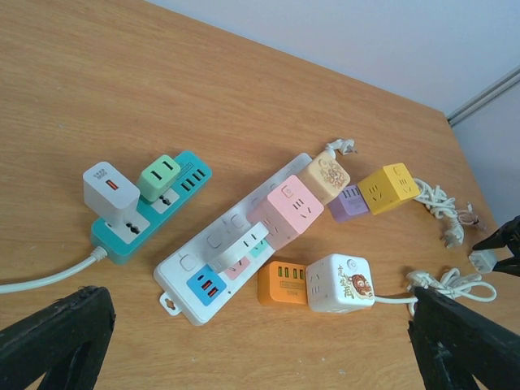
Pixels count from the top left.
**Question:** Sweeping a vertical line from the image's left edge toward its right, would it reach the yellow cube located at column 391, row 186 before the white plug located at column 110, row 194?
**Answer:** No

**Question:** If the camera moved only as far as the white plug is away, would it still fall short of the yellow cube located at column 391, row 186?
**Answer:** Yes

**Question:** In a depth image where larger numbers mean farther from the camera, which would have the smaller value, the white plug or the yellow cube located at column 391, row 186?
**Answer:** The white plug

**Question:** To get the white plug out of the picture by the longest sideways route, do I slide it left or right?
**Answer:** Right

